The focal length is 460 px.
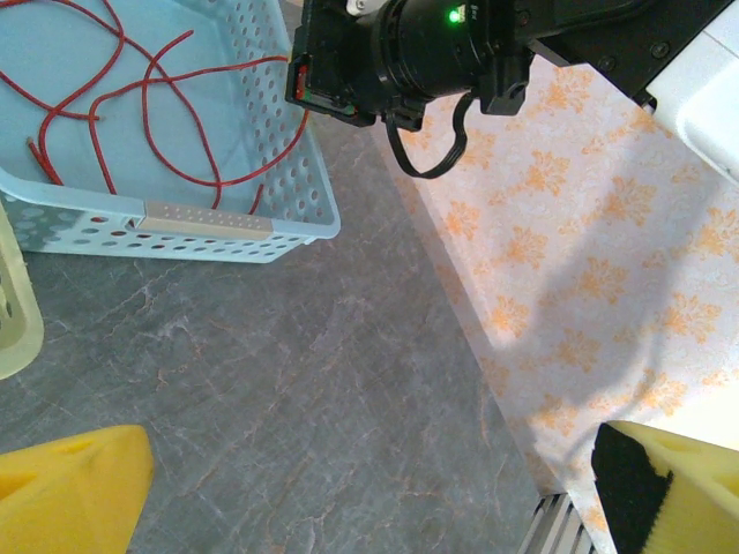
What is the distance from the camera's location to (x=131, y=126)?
340 millimetres

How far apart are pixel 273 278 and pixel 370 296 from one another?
0.119 metres

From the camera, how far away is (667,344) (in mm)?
498

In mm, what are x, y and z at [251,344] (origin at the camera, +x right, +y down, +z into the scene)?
(-86, 51, 345)

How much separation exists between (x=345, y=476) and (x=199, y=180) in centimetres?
26.2

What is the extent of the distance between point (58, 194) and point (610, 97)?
519 millimetres

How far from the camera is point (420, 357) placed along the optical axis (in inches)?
19.26

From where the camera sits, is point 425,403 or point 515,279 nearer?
point 425,403

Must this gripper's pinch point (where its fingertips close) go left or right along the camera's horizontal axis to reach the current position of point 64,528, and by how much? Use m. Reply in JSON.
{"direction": "left", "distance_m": 0.048}

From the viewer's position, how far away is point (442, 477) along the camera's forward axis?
1.439 feet

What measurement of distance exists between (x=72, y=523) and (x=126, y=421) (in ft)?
0.716

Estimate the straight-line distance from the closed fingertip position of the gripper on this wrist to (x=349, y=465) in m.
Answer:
0.297

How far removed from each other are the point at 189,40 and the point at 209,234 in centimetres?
24.6

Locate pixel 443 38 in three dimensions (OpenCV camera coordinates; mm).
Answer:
(38, -114, 215)

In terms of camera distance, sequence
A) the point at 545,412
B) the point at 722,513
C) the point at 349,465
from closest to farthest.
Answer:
the point at 722,513, the point at 349,465, the point at 545,412

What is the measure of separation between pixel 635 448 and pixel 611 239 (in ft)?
1.635

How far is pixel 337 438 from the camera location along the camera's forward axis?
36.9cm

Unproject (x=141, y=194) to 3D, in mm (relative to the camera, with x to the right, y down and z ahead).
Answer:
(-160, -60, 325)

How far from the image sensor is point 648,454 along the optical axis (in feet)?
0.247

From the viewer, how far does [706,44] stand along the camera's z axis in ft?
0.530

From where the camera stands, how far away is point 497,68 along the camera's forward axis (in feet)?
0.691

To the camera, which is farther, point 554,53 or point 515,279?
point 515,279

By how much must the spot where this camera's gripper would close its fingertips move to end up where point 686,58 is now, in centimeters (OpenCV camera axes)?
(11.7, -11.6, 7.2)

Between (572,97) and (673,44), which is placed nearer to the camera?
(673,44)

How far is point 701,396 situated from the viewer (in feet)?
1.605

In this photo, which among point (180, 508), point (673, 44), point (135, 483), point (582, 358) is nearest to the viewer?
point (135, 483)

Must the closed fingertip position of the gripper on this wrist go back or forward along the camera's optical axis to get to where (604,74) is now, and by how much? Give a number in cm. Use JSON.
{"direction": "forward", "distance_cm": 8.7}
